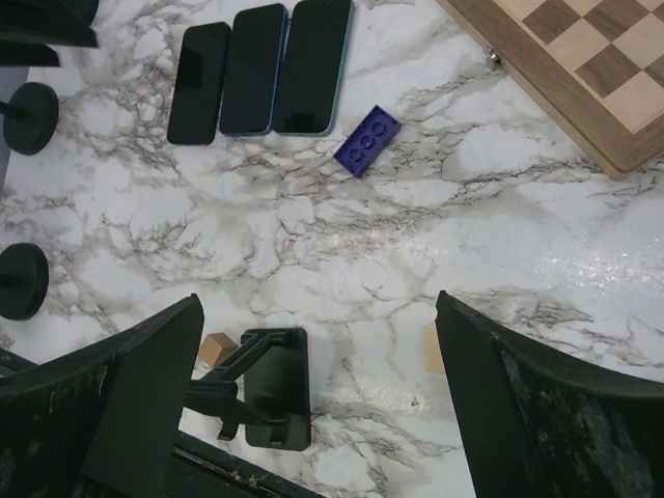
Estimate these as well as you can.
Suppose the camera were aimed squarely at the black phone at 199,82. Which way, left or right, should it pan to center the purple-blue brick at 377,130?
right
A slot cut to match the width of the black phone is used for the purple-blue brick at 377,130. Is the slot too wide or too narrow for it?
too wide
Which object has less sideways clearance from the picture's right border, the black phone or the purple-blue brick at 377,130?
the purple-blue brick
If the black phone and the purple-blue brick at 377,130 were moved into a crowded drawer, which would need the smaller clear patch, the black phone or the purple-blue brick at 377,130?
the purple-blue brick
